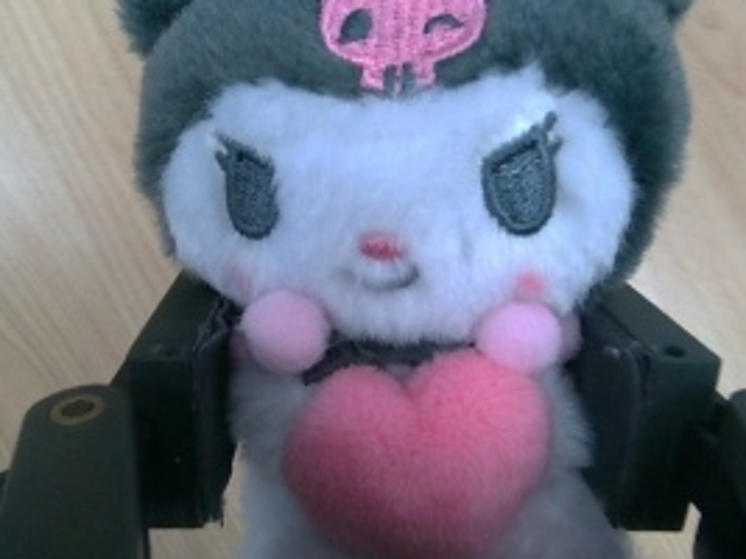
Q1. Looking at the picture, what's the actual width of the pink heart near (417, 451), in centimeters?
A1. I'd say 2.6 centimeters.

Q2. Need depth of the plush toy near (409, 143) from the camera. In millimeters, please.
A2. Estimated at 69 millimeters.

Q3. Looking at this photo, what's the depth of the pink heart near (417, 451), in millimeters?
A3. Its depth is about 67 millimeters.

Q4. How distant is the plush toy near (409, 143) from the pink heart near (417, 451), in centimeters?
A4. They're about 3.4 centimeters apart.

